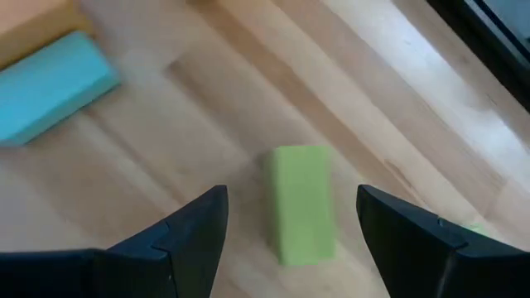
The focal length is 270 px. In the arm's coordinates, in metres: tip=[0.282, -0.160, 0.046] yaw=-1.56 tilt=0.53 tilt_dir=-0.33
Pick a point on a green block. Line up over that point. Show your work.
Green block: at (302, 204)
Going straight down, the gripper lands at: (280, 194)
Gap right in the image ≈ 0.011 m
Gap up in the image ≈ -0.004 m
Image right, in the arm's axes = (cos(yaw), sin(yaw)) = (cos(-1.56), sin(-1.56)) = (0.011, -1.000)
Image up, in the arm's axes = (-sin(yaw), cos(yaw)) = (1.000, 0.011)
Move = gap right × image right + gap up × image up = 0.011 × (0.011, -1.000) + (-0.004) × (1.000, 0.011) = (-0.004, -0.011) m
Target = tip + move = (0.282, -0.160) + (-0.004, -0.011) = (0.278, -0.171) m
Distance to move = √((-0.004)² + (-0.011)²) = 0.012 m
Lined up to begin with (within 0.02 m)? 0.012 < 0.02, so yes
